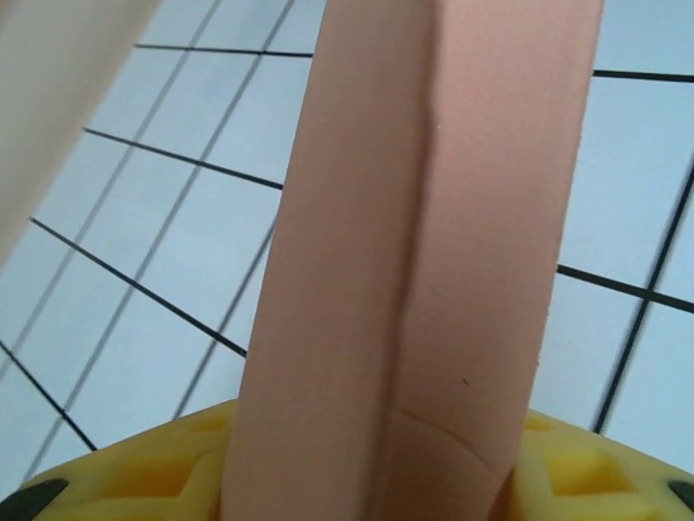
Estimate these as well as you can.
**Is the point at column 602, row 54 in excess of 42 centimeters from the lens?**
No

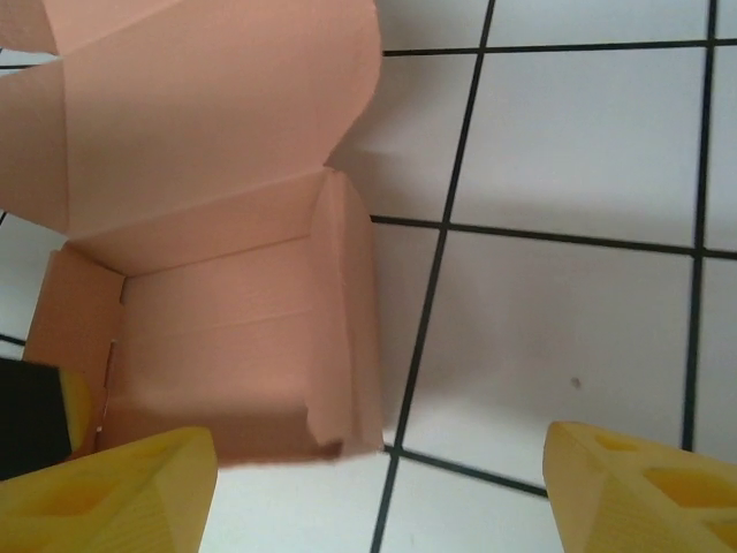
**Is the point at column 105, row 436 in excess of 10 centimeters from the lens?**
Yes

